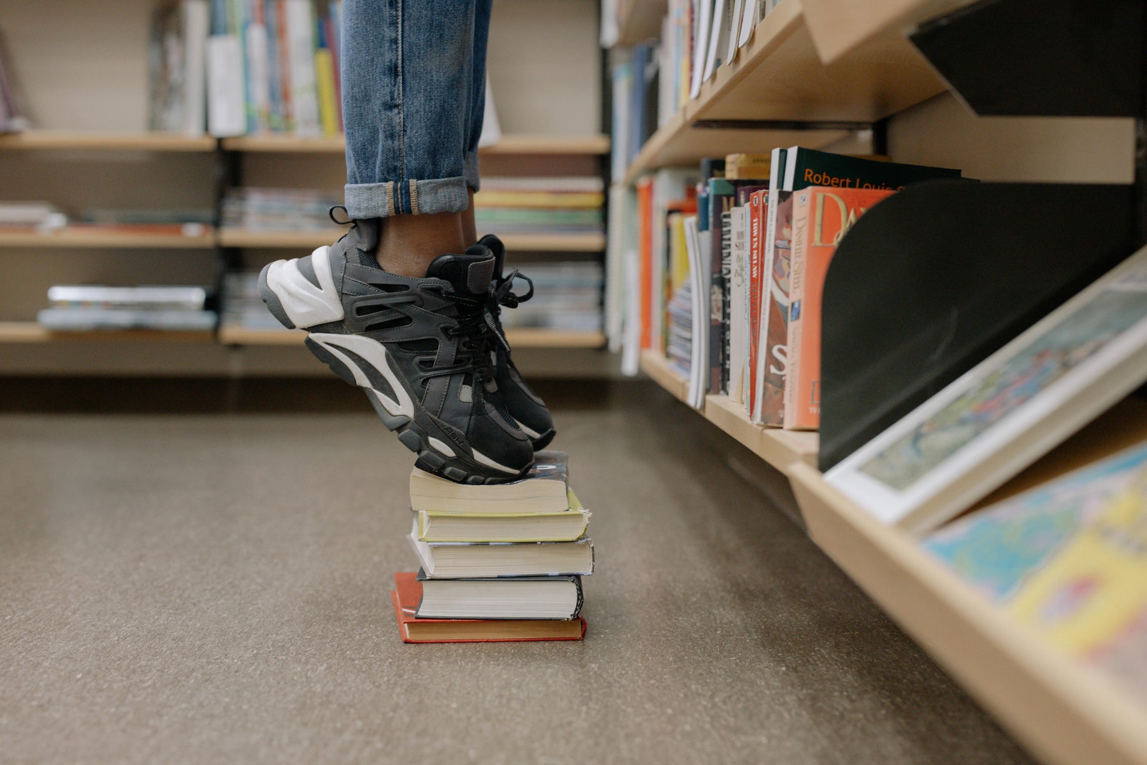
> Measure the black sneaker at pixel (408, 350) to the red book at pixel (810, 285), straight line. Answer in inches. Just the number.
14.7
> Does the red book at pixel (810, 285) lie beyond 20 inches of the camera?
Yes.
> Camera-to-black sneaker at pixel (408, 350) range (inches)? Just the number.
40.8
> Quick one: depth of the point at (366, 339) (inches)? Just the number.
40.8
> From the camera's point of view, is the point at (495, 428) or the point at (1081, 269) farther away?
point at (495, 428)
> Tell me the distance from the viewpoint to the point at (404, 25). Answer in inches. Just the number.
39.1
